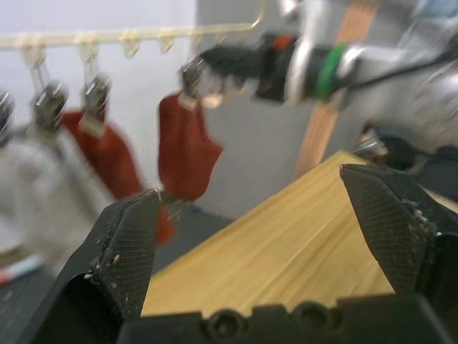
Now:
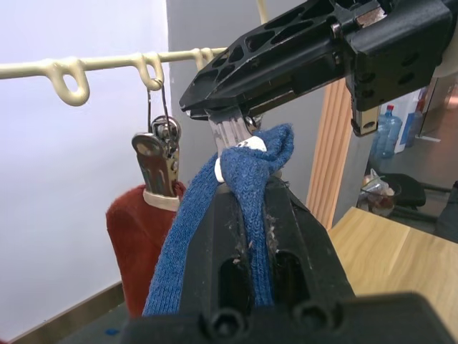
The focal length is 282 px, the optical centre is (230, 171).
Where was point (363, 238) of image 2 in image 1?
hidden
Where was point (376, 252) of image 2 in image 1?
hidden
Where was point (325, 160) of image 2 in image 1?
[322, 111]
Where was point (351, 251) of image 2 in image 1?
[331, 184]
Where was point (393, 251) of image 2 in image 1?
hidden
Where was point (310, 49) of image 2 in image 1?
moved
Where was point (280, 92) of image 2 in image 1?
moved
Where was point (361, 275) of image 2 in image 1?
[335, 200]
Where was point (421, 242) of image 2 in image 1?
hidden
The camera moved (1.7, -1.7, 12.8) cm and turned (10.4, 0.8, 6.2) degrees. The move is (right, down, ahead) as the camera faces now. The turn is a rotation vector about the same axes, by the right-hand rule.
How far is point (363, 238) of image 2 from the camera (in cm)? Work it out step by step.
In image 1: hidden, so can't triangulate
Depth by eye ≈ 47.2 cm
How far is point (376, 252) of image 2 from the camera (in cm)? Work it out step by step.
In image 1: hidden, so can't triangulate
Depth by eye ≈ 44.6 cm
